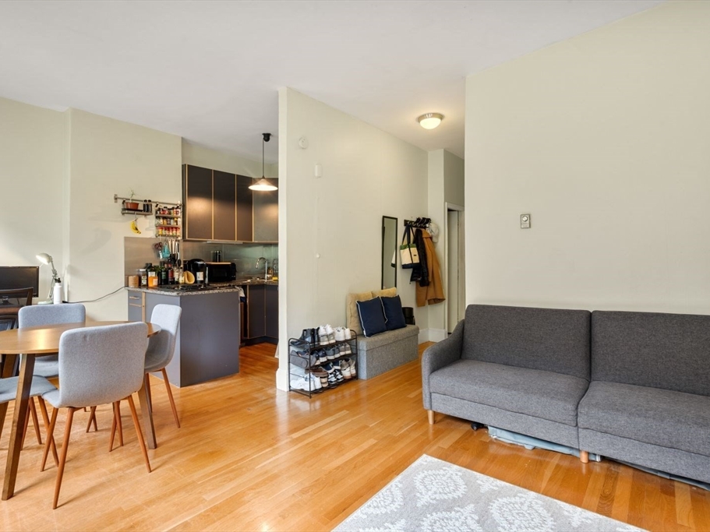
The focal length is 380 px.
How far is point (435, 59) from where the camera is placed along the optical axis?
323 cm

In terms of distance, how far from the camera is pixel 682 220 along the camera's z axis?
2603 millimetres

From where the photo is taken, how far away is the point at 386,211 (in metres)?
4.95

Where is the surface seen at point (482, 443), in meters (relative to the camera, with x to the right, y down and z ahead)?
(0.85, 1.19, 2.59)

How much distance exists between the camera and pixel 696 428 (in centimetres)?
194

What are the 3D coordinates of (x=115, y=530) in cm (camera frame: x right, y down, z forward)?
(-109, 120, 169)

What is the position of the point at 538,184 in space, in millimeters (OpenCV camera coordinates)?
(1489, -666, 3147)

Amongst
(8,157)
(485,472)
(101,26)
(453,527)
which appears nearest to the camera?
(453,527)

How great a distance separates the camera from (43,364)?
9.02 feet

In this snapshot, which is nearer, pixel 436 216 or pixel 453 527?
pixel 453 527

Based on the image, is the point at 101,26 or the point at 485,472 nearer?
the point at 485,472

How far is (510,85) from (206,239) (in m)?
4.15

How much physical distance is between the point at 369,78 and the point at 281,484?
332 centimetres

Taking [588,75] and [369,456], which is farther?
[588,75]

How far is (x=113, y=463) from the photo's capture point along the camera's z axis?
2.26 meters

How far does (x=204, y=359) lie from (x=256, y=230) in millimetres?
2653

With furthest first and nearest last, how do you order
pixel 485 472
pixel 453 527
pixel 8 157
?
1. pixel 8 157
2. pixel 485 472
3. pixel 453 527

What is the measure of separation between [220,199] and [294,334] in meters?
2.78

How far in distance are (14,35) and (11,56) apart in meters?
0.40

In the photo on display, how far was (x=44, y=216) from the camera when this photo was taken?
13.3 ft

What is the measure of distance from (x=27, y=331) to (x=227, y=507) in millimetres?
1806

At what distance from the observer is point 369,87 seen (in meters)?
3.71

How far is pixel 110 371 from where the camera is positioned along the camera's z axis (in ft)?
6.57
